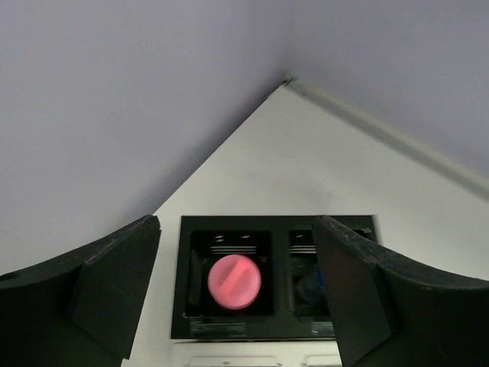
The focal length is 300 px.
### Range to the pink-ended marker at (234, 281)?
~237mm.

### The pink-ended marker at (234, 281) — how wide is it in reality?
~43mm.

